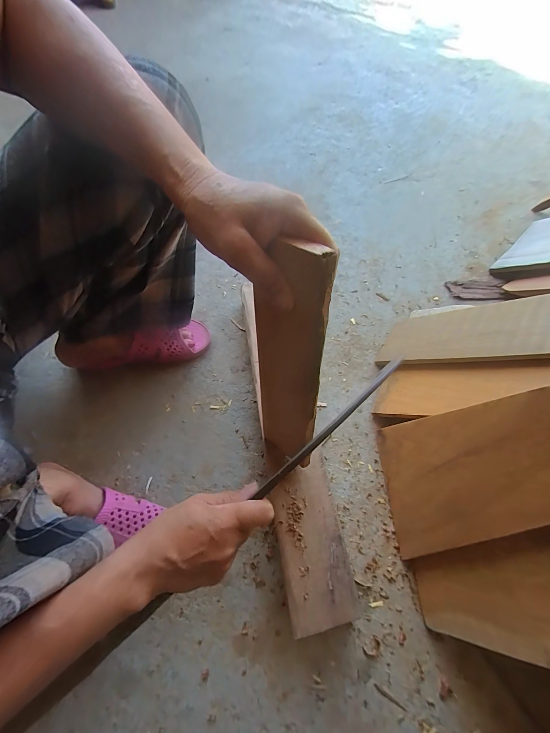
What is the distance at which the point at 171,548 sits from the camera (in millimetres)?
250

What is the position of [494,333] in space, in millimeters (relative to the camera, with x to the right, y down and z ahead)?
(331, -50, 439)

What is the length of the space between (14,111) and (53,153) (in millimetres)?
1141

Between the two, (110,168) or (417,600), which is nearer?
(110,168)

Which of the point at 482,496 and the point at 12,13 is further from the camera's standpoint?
the point at 482,496

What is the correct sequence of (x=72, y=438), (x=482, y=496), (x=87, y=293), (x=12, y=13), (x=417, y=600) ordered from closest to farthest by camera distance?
(x=12, y=13) → (x=482, y=496) → (x=87, y=293) → (x=417, y=600) → (x=72, y=438)

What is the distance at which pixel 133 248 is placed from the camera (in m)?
0.34

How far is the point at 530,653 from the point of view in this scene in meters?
0.29

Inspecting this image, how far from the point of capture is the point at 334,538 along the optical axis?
15.54 inches

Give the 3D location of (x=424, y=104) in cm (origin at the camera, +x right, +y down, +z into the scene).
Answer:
(55.0, -96.8, 107.9)

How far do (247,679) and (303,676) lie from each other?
0.241 feet

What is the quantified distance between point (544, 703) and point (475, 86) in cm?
177.1

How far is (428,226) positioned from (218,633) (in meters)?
0.96

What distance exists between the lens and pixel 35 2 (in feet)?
0.68

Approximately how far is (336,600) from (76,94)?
1.840ft

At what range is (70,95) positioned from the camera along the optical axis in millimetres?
220

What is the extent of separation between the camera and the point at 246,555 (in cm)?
43.9

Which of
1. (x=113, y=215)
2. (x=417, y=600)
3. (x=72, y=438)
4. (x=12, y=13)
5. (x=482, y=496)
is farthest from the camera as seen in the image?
(x=72, y=438)

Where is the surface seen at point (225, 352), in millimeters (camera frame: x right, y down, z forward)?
(-99, -29, 590)

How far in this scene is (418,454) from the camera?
434 mm

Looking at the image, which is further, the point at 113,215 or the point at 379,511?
the point at 379,511

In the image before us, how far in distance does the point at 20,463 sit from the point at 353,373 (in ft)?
1.67

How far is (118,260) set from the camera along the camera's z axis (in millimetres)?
356
